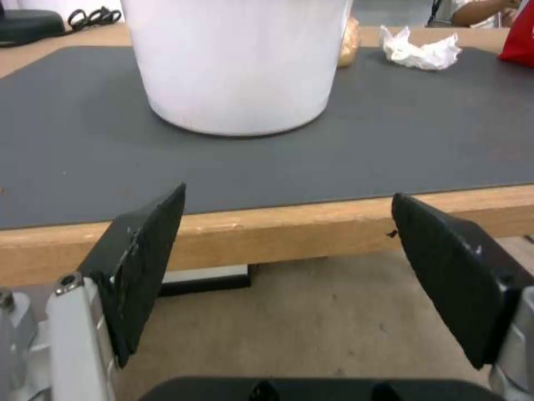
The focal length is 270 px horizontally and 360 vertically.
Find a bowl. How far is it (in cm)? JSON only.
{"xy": [237, 60], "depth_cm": 19.3}
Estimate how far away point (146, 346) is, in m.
0.933
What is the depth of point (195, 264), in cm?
16.3
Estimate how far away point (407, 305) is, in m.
1.065
